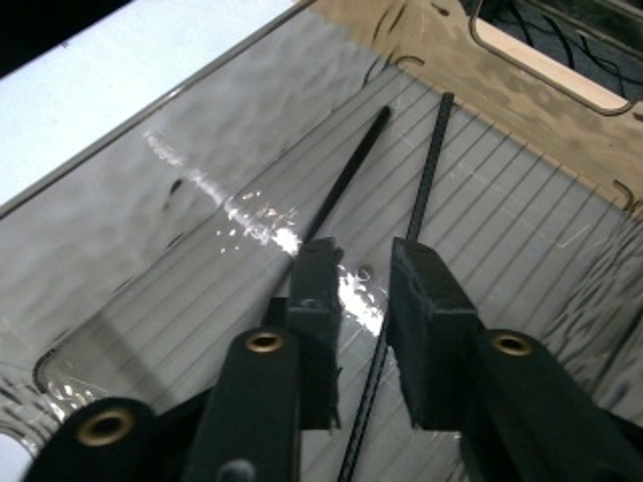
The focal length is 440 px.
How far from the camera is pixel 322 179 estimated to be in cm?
21.9

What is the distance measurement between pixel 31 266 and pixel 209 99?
0.086m

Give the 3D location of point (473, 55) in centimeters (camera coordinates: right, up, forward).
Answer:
(8.0, 9.8, 23.1)

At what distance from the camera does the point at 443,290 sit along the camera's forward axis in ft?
0.255

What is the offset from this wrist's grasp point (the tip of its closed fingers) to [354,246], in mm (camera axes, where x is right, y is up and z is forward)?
(7, 6, 91)

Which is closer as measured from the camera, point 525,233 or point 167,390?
point 167,390

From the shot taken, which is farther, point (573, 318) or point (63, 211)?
point (573, 318)

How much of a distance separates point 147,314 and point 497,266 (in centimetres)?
15.8

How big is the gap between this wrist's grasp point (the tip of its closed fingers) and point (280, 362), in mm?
49

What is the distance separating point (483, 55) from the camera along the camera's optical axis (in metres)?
0.227

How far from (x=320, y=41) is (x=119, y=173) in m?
0.106

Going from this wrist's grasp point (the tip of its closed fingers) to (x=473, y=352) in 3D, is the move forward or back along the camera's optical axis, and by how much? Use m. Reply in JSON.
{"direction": "back", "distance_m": 0.044}

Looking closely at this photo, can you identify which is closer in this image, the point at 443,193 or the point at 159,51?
the point at 443,193

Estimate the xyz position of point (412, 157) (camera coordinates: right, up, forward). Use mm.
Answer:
(47, 43, 226)

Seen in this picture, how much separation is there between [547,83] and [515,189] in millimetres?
55

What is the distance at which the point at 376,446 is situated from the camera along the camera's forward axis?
166 millimetres

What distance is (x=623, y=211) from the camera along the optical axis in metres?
0.213

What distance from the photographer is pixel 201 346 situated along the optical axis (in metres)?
0.183

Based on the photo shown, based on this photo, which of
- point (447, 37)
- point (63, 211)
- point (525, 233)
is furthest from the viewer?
point (447, 37)

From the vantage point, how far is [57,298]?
0.544ft

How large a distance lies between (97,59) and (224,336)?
18.9 centimetres

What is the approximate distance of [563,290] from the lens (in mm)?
194

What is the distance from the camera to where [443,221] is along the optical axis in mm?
210

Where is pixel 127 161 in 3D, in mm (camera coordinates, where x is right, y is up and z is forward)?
(-68, 28, 153)

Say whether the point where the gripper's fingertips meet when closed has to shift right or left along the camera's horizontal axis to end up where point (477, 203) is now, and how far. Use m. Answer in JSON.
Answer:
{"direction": "right", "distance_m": 0.068}

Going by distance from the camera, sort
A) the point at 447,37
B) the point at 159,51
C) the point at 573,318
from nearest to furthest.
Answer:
the point at 573,318
the point at 447,37
the point at 159,51

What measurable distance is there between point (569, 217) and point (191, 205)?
0.180 m
